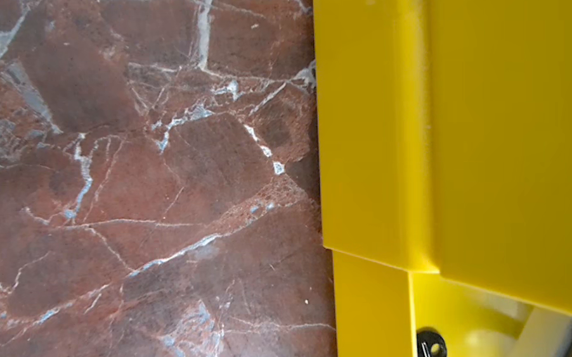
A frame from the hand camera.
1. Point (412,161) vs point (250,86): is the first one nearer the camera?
Yes.
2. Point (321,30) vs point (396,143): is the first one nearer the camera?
No.
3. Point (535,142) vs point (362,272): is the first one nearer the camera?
Yes.
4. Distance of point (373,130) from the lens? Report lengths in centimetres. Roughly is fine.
About 16 cm.
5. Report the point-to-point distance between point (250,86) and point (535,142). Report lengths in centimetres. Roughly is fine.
About 12 cm.
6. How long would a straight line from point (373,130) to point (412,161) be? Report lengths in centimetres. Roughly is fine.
About 2 cm.
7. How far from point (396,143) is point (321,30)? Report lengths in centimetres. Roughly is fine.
About 7 cm.
